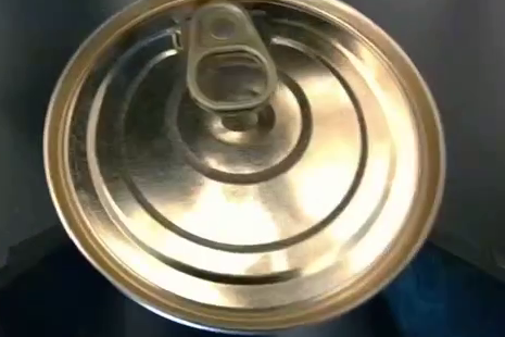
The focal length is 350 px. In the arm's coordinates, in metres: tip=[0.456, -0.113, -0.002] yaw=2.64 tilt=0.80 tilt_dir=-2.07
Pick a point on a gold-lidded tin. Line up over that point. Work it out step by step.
Gold-lidded tin: at (245, 161)
Spot straight below the gripper: (236, 220)
Offset right in the picture: about -0.001 m
Offset up in the picture: about 0.002 m
Picture right, in the arm's axes = (cos(yaw), sin(yaw)) = (cos(2.64), sin(2.64)) = (-0.877, 0.481)
Picture up, in the arm's axes = (-sin(yaw), cos(yaw)) = (-0.481, -0.877)
Move = offset right * picture right + offset up * picture up = -0.001 * (-0.877, 0.481) + 0.002 * (-0.481, -0.877) = (0.000, -0.002) m
Target = tip + move = (0.456, -0.113) + (0.000, -0.002) = (0.456, -0.115) m
Length of the move = sqrt(0.000^2 + (-0.002)^2) = 0.002 m
Already lined up (within 0.02 m)? 0.002 < 0.02, so yes
